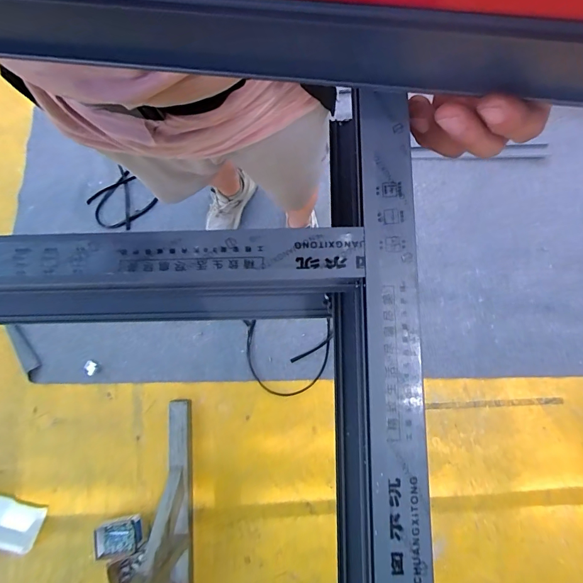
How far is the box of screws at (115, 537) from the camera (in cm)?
112.4
